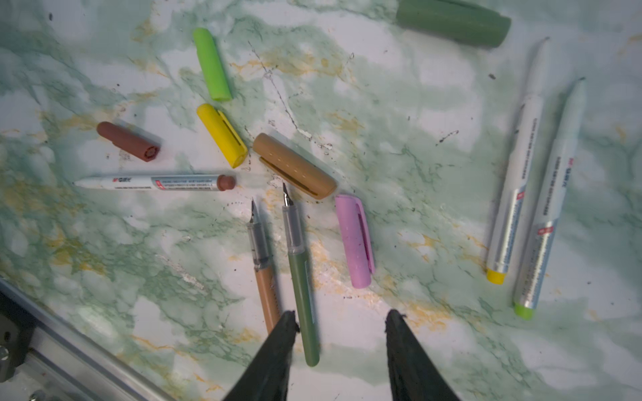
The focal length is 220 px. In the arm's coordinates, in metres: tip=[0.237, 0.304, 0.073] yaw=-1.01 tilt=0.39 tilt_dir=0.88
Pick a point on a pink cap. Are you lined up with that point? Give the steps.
Pink cap: pixel (354, 241)
Where the gripper would land: (346, 270)
Offset right in the picture ≈ 0.005 m
Offset up in the picture ≈ 0.018 m
Picture right, in the arm's axes = (cos(yaw), sin(yaw)) = (cos(-1.01), sin(-1.01)) = (0.532, -0.847)
Picture up, in the arm's axes = (-sin(yaw), cos(yaw)) = (0.847, 0.532)
Move = offset right · picture right + offset up · picture up = 0.005 · (0.532, -0.847) + 0.018 · (0.847, 0.532) = (0.018, 0.005) m
Goal = tip + move = (0.237, 0.304) + (0.018, 0.005) = (0.255, 0.309) m
Distance to move = √(0.018² + 0.005²) = 0.019 m
Lined up (within 0.02 m)? 0.019 < 0.02, so yes
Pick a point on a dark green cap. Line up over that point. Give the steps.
Dark green cap: pixel (451, 22)
Where the gripper would land: (346, 270)
Offset right in the picture ≈ 0.056 m
Offset up in the picture ≈ 0.134 m
Picture right, in the arm's axes = (cos(yaw), sin(yaw)) = (cos(-1.01), sin(-1.01)) = (0.532, -0.847)
Picture up, in the arm's axes = (-sin(yaw), cos(yaw)) = (0.847, 0.532)
Move = offset right · picture right + offset up · picture up = 0.056 · (0.532, -0.847) + 0.134 · (0.847, 0.532) = (0.143, 0.024) m
Goal = tip + move = (0.237, 0.304) + (0.143, 0.024) = (0.380, 0.328) m
Distance to move = √(0.143² + 0.024²) = 0.145 m
Lined up already (within 0.02 m)? 0.145 ≥ 0.02, so no
